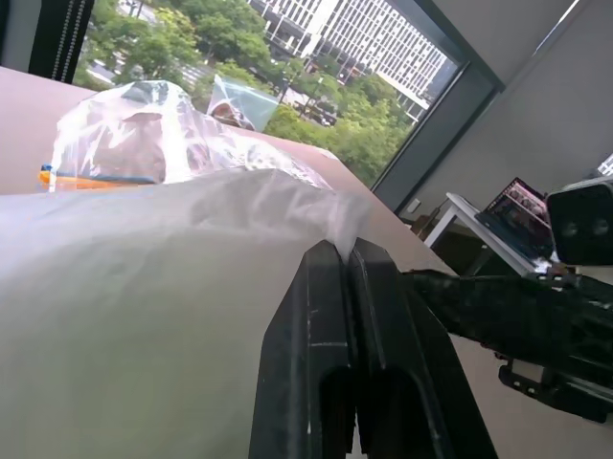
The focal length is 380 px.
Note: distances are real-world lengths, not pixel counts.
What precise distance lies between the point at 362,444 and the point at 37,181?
0.328 m

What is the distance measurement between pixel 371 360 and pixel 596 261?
0.154 meters

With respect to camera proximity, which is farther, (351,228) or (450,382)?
(351,228)

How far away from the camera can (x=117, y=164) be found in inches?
12.36

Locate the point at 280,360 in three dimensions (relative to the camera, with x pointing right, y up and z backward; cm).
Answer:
(-0.4, -2.1, -6.2)

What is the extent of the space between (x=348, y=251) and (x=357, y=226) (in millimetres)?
11

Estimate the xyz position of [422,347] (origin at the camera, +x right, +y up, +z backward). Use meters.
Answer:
(0.019, -0.019, -0.063)

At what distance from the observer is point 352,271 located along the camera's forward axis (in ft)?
0.261

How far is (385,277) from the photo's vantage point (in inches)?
2.89

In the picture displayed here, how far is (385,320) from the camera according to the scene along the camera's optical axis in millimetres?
65

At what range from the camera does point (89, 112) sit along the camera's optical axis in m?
0.320

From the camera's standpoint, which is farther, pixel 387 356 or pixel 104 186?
pixel 104 186

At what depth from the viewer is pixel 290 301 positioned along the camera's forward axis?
72 mm

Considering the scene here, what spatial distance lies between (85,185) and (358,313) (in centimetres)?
29.7

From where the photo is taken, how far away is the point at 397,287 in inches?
2.80

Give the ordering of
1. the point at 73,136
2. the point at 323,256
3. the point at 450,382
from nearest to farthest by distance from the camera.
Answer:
the point at 450,382 < the point at 323,256 < the point at 73,136

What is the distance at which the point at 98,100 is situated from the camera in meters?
0.329

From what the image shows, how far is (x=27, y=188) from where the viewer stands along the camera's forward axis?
28.3 centimetres

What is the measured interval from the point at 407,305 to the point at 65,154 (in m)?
0.313

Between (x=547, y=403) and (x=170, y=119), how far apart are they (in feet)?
1.120

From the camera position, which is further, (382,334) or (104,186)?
(104,186)

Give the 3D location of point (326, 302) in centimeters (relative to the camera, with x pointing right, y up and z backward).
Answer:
(0.3, -1.3, -6.8)

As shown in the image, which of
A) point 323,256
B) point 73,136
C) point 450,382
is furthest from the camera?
point 73,136
